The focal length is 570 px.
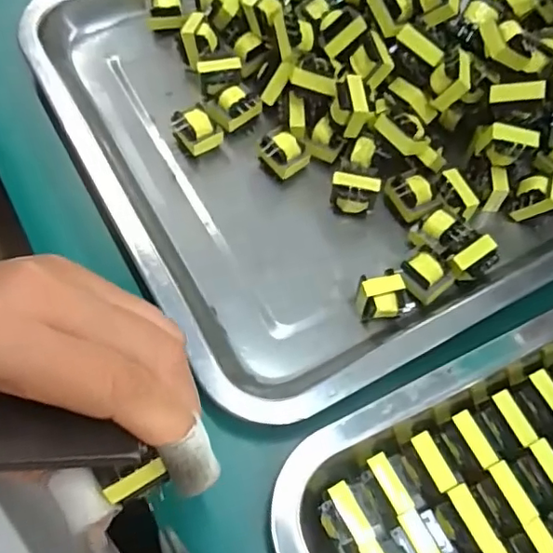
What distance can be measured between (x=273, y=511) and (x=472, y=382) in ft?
0.342

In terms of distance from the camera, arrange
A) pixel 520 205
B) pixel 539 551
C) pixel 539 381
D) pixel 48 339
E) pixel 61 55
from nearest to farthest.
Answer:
pixel 48 339
pixel 539 551
pixel 539 381
pixel 520 205
pixel 61 55

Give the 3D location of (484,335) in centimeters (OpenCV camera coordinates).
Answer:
(9.4, 2.8, 25.4)

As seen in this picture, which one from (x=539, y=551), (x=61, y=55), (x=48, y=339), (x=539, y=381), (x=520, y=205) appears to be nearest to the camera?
(x=48, y=339)

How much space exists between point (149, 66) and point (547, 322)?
264 mm

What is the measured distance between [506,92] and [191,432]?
0.729 feet

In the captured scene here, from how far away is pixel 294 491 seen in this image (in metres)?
0.223

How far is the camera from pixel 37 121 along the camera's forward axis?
36.1cm

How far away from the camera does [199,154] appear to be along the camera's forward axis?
312 millimetres

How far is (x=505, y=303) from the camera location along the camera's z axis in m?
0.261

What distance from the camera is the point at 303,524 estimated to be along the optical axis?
0.740 feet

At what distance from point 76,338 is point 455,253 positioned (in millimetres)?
184

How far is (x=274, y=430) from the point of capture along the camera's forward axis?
23.2cm

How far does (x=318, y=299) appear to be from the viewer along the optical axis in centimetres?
28.2

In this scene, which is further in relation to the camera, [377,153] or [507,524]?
[377,153]

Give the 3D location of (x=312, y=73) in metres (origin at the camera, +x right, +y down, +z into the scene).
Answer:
(0.019, -0.102, 0.299)

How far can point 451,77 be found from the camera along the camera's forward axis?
28.3 centimetres

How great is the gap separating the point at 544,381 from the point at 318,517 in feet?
0.371

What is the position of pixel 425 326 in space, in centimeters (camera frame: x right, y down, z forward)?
(6.8, 2.4, 25.6)

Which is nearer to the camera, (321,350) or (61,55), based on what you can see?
(321,350)

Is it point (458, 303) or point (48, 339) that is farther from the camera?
point (458, 303)

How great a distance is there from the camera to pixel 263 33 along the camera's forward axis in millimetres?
333

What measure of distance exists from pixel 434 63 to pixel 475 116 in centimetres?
4.2
